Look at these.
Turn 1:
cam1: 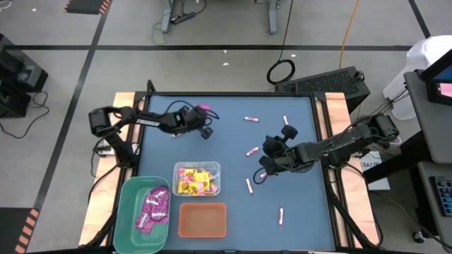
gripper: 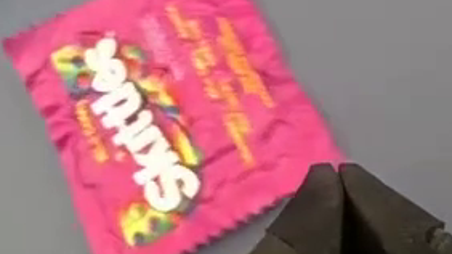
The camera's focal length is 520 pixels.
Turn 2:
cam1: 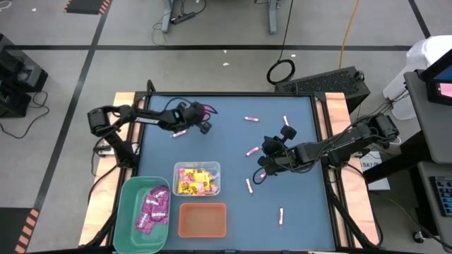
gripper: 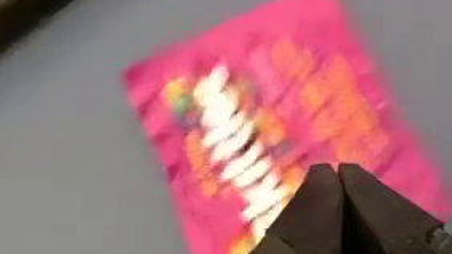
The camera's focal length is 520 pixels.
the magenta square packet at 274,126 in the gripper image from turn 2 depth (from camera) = 155 mm
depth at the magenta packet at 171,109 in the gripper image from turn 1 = 152 mm
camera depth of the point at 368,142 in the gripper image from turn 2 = 145 mm
